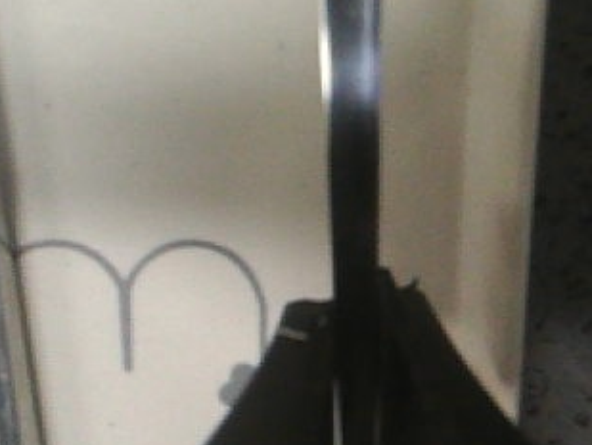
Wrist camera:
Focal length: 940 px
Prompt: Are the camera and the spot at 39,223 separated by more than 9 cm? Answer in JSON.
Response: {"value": true}

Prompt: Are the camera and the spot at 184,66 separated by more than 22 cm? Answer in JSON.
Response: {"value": false}

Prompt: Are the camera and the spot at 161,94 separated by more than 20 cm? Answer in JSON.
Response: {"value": false}

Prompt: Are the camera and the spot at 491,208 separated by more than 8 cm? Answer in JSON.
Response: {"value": true}

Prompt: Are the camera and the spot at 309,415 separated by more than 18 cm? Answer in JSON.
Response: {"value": false}

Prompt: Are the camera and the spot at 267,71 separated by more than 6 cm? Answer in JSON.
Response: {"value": true}

